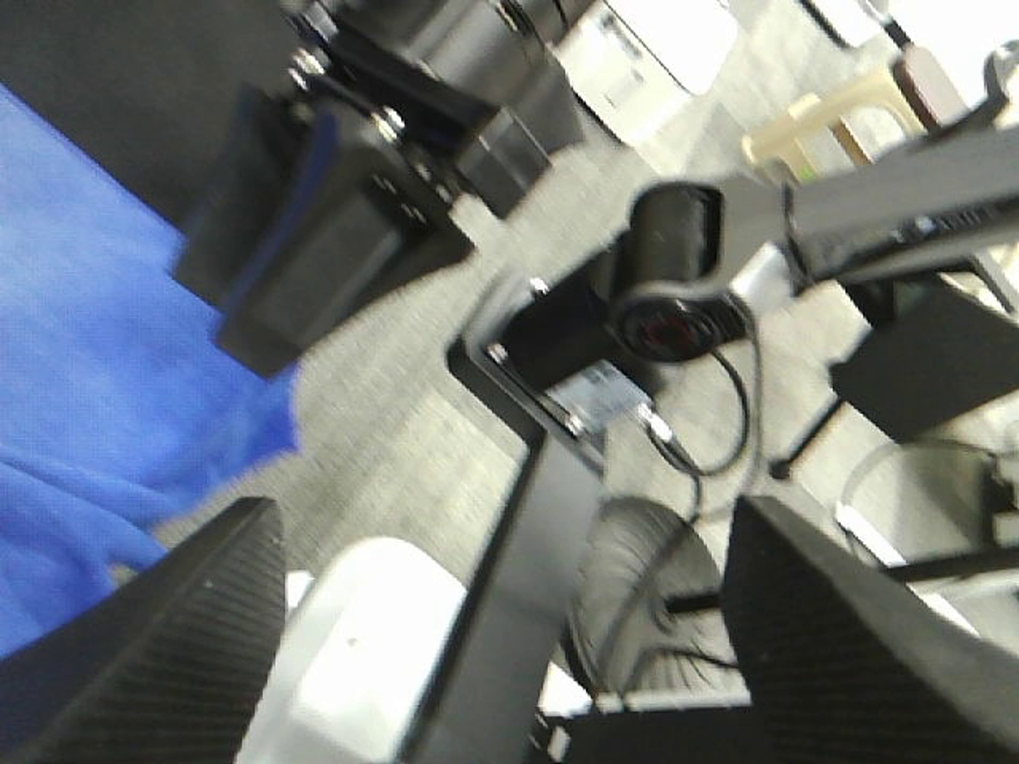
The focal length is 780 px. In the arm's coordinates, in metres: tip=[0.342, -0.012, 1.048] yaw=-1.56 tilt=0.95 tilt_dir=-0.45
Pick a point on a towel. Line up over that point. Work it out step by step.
Towel: pixel (80, 366)
Spot straight below the gripper: (109, 671)
Offset right in the picture ≈ -0.044 m
Offset up in the picture ≈ 0.142 m
Picture right, in the arm's axes = (cos(yaw), sin(yaw)) = (cos(-1.56), sin(-1.56)) = (0.011, -1.000)
Picture up, in the arm's axes = (-sin(yaw), cos(yaw)) = (1.000, 0.011)
Move = offset right * picture right + offset up * picture up = -0.044 * (0.011, -1.000) + 0.142 * (1.000, 0.011) = (0.142, 0.046) m
New position = tip + move = (0.342, -0.012) + (0.142, 0.046) = (0.484, 0.034) m
Length of the move = sqrt(0.142^2 + 0.046^2) = 0.149 m
Lined up already (within 0.02 m)? 0.149 >= 0.02, so no
